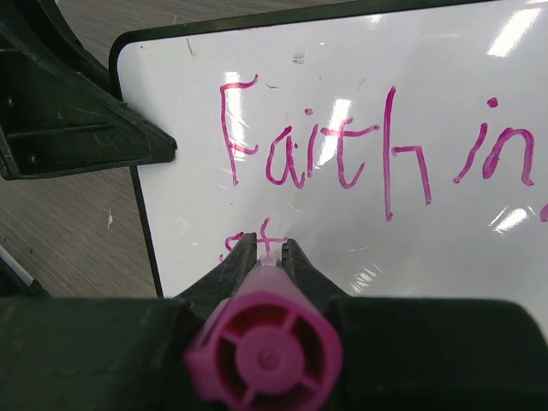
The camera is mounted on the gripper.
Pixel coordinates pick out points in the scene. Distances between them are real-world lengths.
### Kindly provide the distance between the point at column 145, row 360 and the point at column 330, row 264.
approx. 15.5 cm

### I'd like the distance from the camera to the point at column 145, row 360.
approx. 3.1 cm

### How far are the point at column 271, row 158 and the point at column 104, row 356 from each other?
approx. 14.7 cm

### Does the camera see the point at column 271, row 158 from a shorter distance than the point at column 104, row 356?
no

### Next, the distance between the point at column 328, row 31 and the point at column 336, row 227.
approx. 9.0 cm

### Could you estimate how far the point at column 330, row 264 is from the camera?
approx. 18.0 cm

### Is the point at column 336, row 227 nearer to the camera than the point at column 328, row 31, or the other way round?
the point at column 328, row 31

